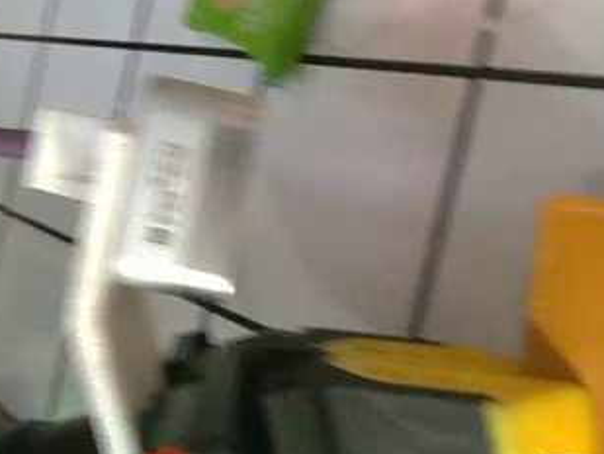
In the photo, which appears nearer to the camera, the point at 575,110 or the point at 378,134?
the point at 575,110

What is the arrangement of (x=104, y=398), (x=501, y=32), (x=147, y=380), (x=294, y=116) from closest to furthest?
1. (x=104, y=398)
2. (x=147, y=380)
3. (x=501, y=32)
4. (x=294, y=116)

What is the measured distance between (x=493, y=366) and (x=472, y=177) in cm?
6.3

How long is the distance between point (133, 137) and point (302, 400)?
0.206ft

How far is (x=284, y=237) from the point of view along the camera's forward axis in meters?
0.280

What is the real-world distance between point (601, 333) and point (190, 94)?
108mm

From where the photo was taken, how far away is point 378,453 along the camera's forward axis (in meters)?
0.156

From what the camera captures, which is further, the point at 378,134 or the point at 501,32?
the point at 378,134

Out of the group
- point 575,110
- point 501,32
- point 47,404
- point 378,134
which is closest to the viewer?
point 575,110

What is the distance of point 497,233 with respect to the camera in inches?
8.55

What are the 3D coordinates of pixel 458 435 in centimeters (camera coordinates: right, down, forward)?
(3.2, 4.3, 15.7)

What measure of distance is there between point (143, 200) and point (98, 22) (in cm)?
27.8

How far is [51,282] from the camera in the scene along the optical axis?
1.312ft

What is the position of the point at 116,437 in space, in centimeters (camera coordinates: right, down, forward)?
(-3.6, 4.1, 15.2)

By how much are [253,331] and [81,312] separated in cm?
14.1

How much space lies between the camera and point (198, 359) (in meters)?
0.203

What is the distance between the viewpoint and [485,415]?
15.7cm

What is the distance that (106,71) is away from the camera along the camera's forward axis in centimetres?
38.8

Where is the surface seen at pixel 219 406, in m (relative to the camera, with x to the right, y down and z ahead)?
(-0.016, 0.036, 0.156)

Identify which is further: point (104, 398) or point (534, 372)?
point (534, 372)

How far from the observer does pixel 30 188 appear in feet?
1.410

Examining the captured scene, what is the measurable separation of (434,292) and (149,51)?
0.200 metres

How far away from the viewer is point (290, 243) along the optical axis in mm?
278
